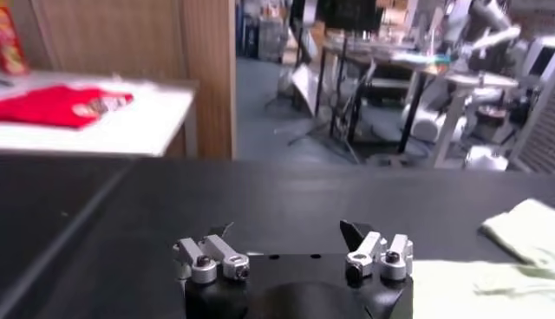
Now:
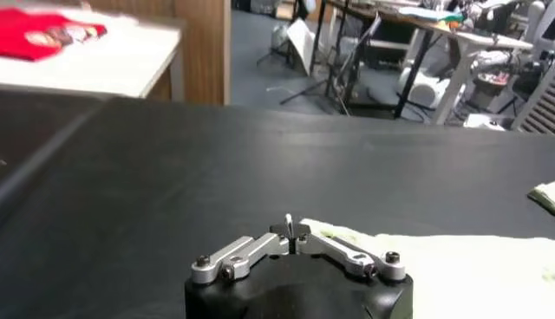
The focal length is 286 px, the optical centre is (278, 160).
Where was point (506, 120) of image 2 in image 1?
[508, 151]
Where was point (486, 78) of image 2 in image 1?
[487, 111]
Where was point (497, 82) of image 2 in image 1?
[496, 115]
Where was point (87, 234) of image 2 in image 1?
[125, 267]
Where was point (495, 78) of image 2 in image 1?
[495, 110]
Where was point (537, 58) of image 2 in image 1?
[524, 94]
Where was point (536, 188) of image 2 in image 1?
[484, 223]
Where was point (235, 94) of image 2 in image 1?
[242, 137]
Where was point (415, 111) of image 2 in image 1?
[419, 145]
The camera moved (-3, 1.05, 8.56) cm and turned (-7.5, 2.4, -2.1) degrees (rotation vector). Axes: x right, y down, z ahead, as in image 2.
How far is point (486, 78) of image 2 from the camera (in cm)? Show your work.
In image 1: (487, 111)
Lens distortion: small
Corrected for the turn = (487, 111) rotated by (7.5, -2.4, 2.1) degrees = (477, 81)
Shift in x = 477 - 486 = -9 px, too small to triangulate
Estimated depth: about 271.5 cm
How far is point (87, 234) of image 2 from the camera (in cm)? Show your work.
In image 1: (125, 267)
Lens distortion: small
Corrected for the turn = (125, 267) rotated by (7.5, -2.4, 2.1) degrees = (112, 222)
Shift in x = 112 - 87 = 25 px
Pixels from centre = 112 - 278 = -166 px
Depth = (focal length * move right - pixels from centre * move ahead) / shift = (286 * (-3) - (-166) * 8.56) / 25 = (-858 - (-1420.96)) / 25 = 562.96 / 25 = 22.5 cm
